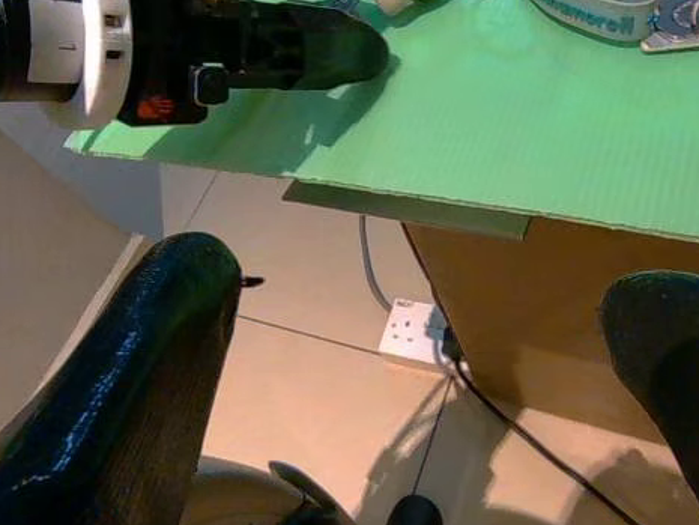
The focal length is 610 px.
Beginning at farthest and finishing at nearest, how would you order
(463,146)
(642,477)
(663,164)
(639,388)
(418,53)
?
1. (642,477)
2. (418,53)
3. (463,146)
4. (663,164)
5. (639,388)

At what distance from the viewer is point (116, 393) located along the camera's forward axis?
2.56 inches

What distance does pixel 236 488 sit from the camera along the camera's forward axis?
34.7cm

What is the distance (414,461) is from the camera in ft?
2.393

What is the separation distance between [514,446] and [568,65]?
567mm

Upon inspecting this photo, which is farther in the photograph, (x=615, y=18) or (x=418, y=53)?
(x=418, y=53)

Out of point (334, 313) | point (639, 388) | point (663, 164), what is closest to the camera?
point (639, 388)

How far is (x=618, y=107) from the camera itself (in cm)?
19.7

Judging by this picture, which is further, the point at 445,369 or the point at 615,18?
the point at 445,369

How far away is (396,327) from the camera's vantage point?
788 mm

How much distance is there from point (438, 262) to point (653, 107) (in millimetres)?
263

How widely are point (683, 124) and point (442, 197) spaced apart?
8.0 centimetres

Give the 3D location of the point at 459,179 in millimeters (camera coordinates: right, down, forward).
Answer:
(38, -28, 205)

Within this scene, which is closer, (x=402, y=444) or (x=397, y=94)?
(x=397, y=94)

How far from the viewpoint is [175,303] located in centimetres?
7.7

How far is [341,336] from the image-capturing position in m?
0.827

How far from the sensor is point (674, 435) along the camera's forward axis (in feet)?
0.278

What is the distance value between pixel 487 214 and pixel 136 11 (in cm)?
14.6

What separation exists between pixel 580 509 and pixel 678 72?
57.3cm

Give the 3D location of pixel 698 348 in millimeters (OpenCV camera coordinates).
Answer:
(45, 11, 76)

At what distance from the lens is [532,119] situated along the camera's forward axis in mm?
208

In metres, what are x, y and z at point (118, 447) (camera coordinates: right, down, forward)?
(-0.023, 0.019, 0.063)

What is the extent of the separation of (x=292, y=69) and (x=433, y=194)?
6.8 cm
